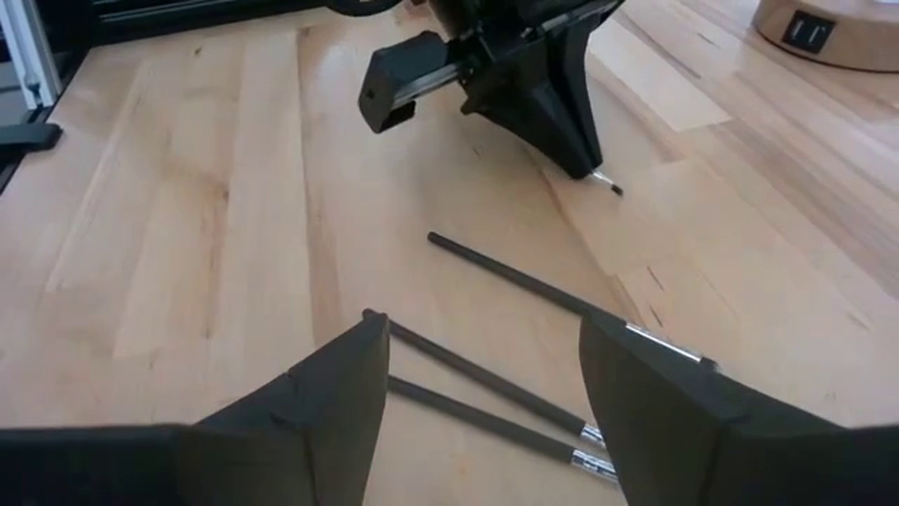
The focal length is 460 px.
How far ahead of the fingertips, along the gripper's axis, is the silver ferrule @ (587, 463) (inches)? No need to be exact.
It's 1 inch.
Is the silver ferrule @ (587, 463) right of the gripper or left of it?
Looks like right.
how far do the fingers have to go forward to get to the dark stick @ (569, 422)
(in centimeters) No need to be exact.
About 4 centimeters, forward only.
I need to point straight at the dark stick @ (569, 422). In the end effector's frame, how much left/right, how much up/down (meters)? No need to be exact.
It's 0.04 meters to the right and 0.06 meters down in the gripper's frame.
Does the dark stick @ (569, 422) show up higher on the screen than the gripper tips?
No.
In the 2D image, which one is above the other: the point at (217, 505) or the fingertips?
The fingertips appear above the point at (217, 505) in the 2D image.
